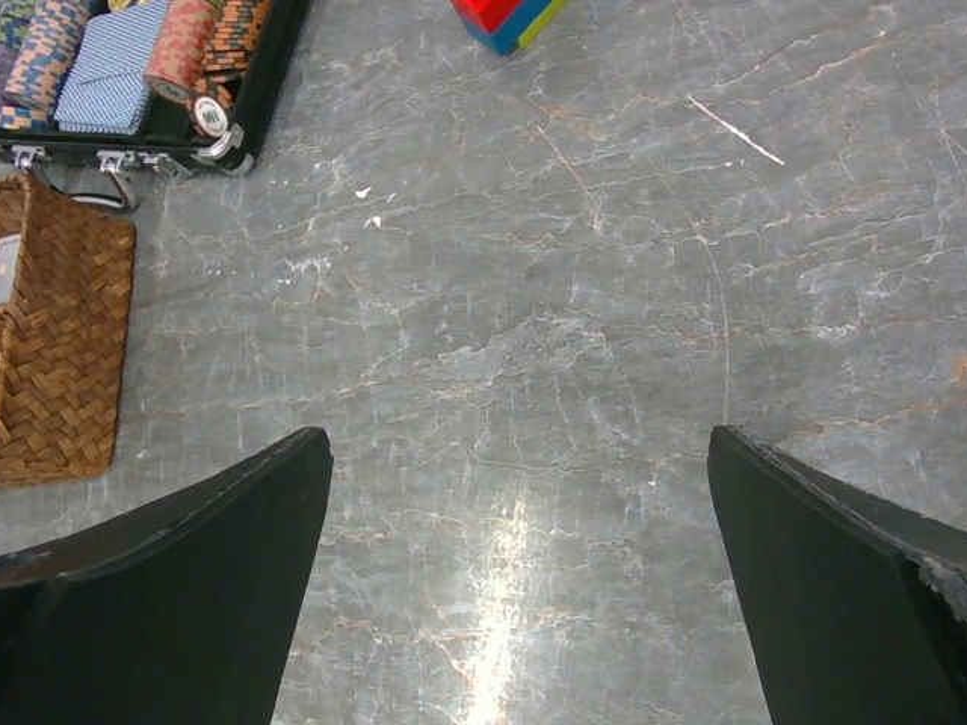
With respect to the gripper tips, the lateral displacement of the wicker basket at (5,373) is 11.8 inches left.
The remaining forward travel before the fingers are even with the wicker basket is 5.9 inches.
